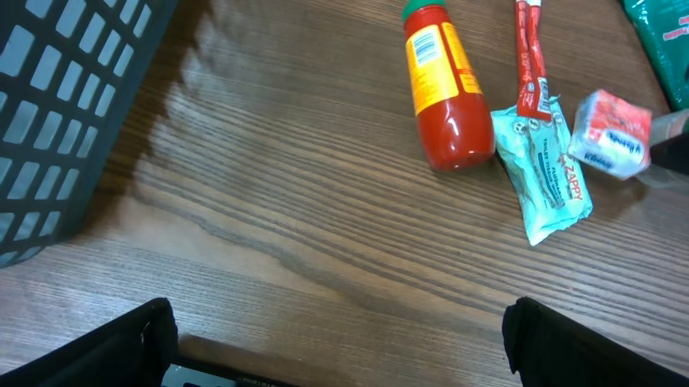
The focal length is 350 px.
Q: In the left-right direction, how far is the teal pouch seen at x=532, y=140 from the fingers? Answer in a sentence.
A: To line the gripper up with the teal pouch seen at x=532, y=140, it needs to move 0.169 m right.
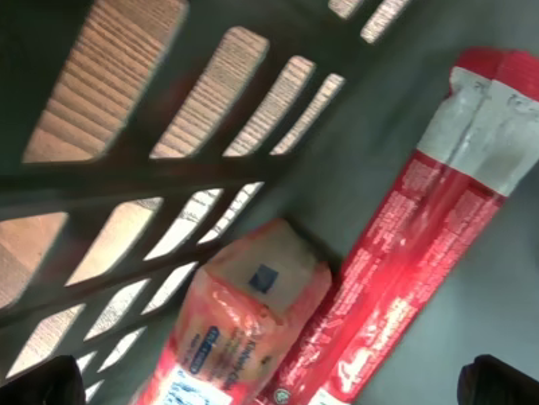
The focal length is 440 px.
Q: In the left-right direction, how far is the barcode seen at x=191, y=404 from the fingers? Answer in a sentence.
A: To line the gripper up with the barcode seen at x=191, y=404, it needs to move 0.022 m left.
